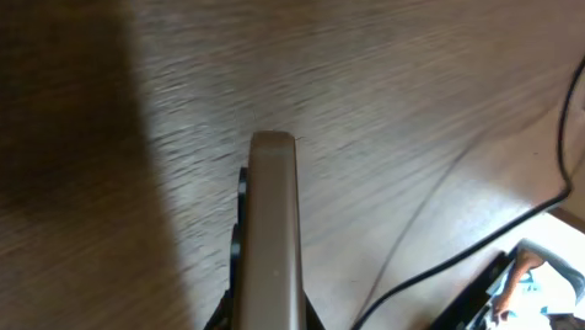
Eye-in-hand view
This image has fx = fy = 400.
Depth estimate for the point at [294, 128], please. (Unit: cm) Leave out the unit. 11.8
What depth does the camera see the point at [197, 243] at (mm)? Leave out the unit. 112
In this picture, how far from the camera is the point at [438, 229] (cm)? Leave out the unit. 29.0
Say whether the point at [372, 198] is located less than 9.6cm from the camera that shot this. nope
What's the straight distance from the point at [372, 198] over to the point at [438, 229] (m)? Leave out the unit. 0.130
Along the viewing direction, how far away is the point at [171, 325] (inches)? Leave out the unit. 4.8
